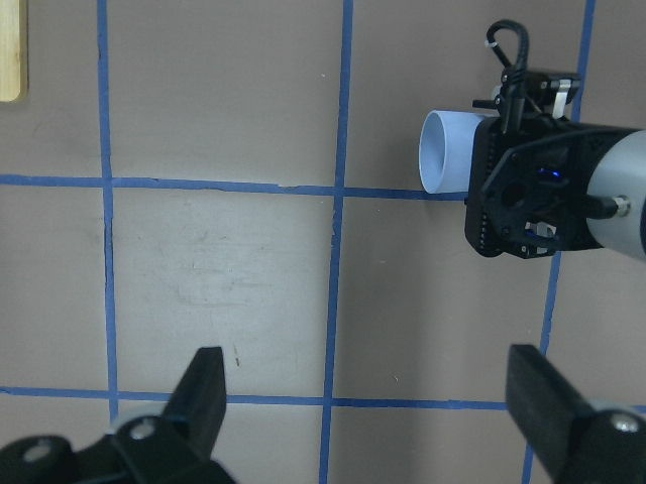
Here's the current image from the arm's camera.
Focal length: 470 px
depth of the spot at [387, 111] 472 mm.
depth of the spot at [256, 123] 471 mm.
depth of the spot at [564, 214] 266 mm.
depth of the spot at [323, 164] 480 mm.
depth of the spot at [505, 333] 518 mm.
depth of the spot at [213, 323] 507 mm.
